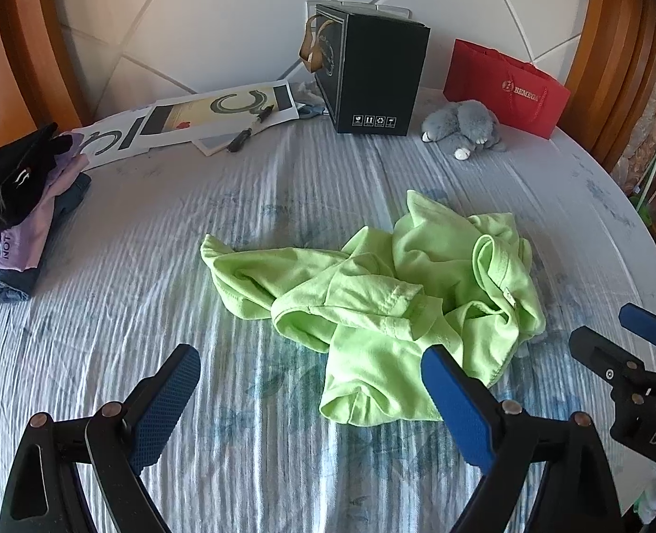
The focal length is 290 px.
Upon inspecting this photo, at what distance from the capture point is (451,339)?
190 millimetres

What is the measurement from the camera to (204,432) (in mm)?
194

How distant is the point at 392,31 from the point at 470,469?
1.544 feet

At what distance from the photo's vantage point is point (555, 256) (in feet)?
1.027

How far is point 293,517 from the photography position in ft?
0.531

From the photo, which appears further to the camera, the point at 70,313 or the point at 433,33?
the point at 433,33

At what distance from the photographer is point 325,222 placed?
1.040 feet

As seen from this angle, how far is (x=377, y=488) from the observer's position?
7.00 inches

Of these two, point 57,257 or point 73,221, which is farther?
point 73,221

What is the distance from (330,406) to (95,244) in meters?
0.337

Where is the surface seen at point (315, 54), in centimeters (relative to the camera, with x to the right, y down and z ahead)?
(-1.4, -34.3, 38.8)

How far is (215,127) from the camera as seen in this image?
0.421m

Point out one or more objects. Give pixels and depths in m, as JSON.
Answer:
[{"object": "bed", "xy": [168, 276], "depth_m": 0.269}, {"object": "lime-green garment", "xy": [387, 305], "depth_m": 0.184}]

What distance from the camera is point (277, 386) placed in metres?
0.221

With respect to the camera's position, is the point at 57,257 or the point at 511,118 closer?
the point at 57,257

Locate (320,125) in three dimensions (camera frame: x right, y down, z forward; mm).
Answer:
(-10, -225, 431)

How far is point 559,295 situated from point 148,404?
401 millimetres

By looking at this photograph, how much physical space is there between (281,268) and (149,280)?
0.149 metres
